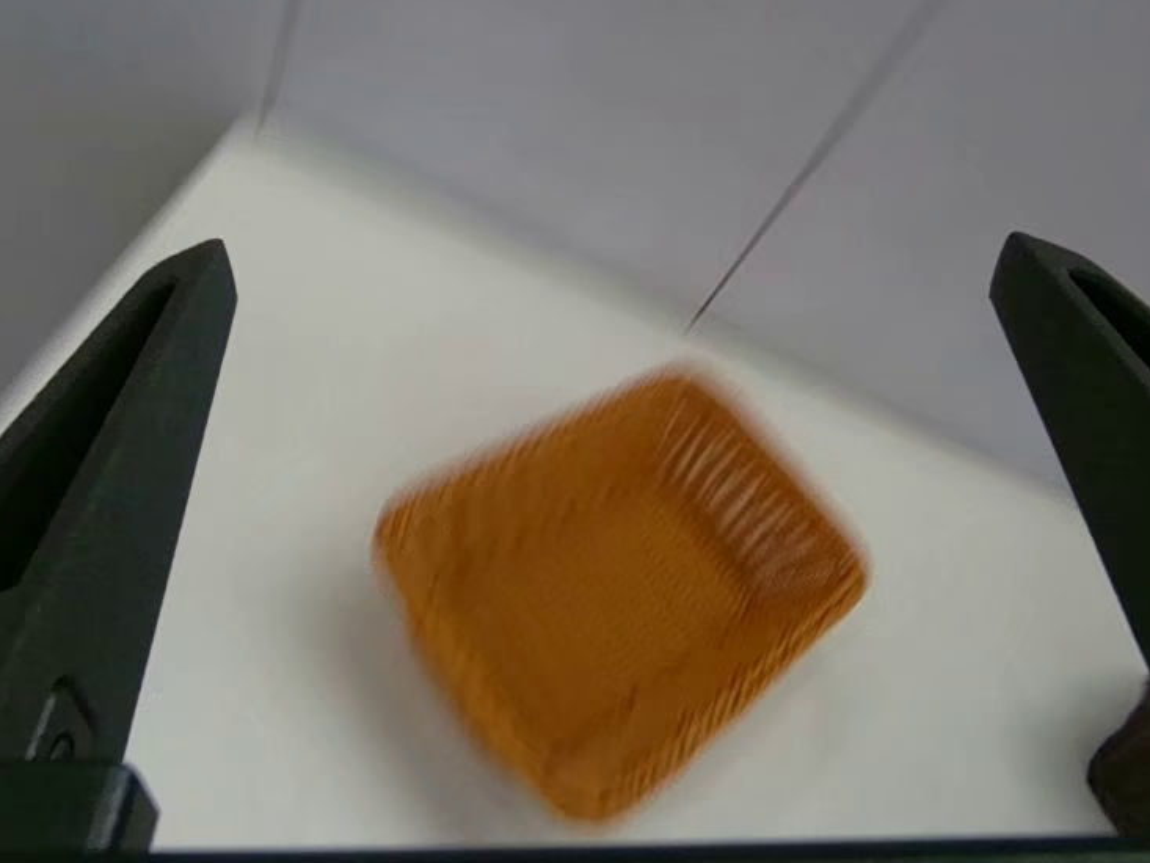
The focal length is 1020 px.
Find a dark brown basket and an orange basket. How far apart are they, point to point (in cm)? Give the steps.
Dark brown basket: pixel (1135, 777), depth ~ 69.5 cm
Orange basket: pixel (618, 589), depth ~ 67.7 cm
Offset in the image plane ~ 38.5 cm
Depth offset = 69.5 - 67.7 = 1.8 cm
Straight-line distance = sqrt(offset in the image plane**2 + depth offset**2) = sqrt(38.5**2 + 1.8**2) = 38.5 cm
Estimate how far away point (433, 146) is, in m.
0.795
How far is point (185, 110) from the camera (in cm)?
81.7
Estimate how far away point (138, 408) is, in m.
0.090
